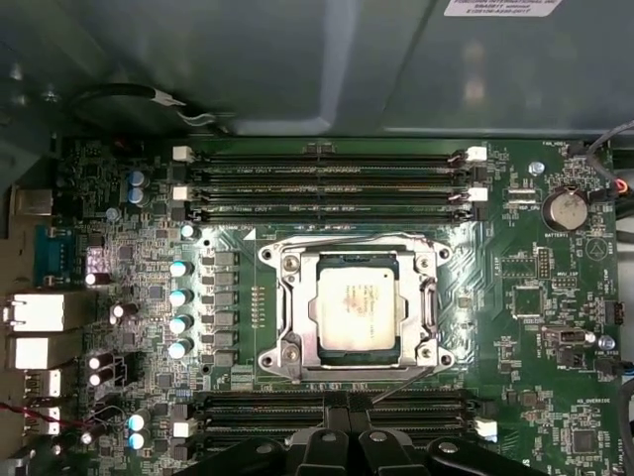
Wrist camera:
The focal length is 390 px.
Can you tell how far the green circuit board at (515,328) is from the camera? Tell me briefly. Answer: Depth: 208 mm.
what is distance of the surface at (580,135) to the camera
Tell me briefly. Answer: Depth: 208 mm.
Give me the direct distance from the green circuit board at (515,328) to the surface at (344,363). Tell me briefly. Answer: Approximately 94 mm.
